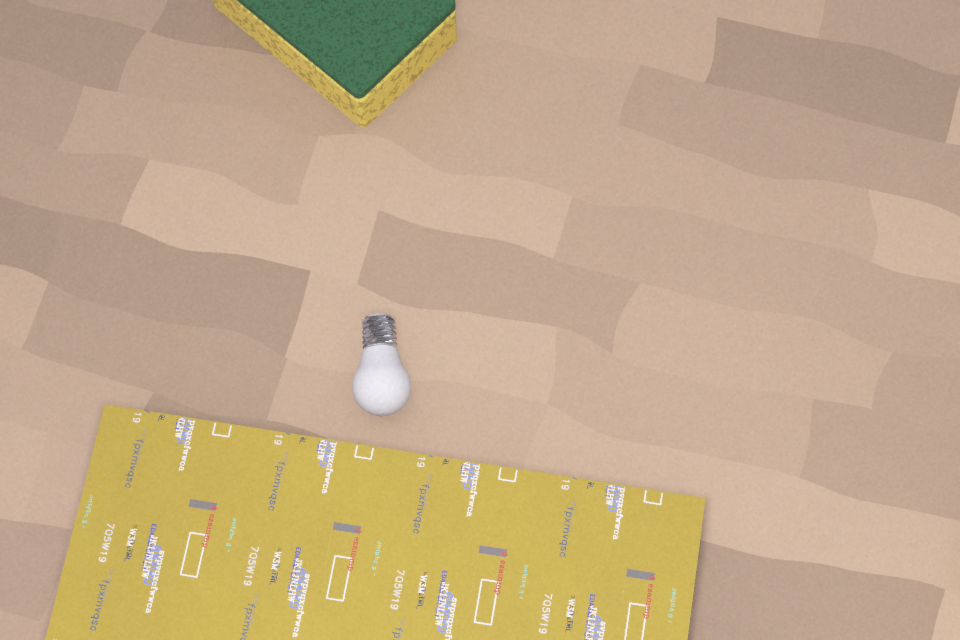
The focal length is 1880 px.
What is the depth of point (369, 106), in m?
0.787
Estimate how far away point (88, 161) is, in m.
0.798
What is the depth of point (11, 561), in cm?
73.5
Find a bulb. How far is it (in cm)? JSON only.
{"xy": [380, 368], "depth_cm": 73.8}
